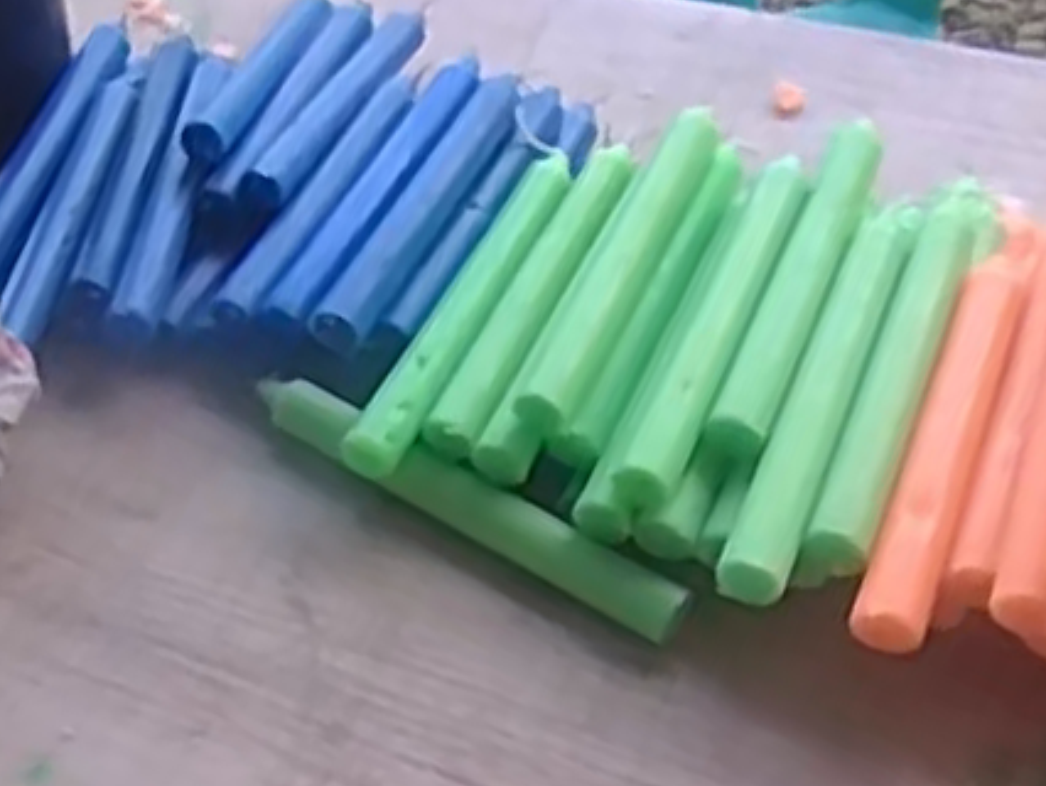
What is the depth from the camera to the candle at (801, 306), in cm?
50.1
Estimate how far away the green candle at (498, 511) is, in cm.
49.8
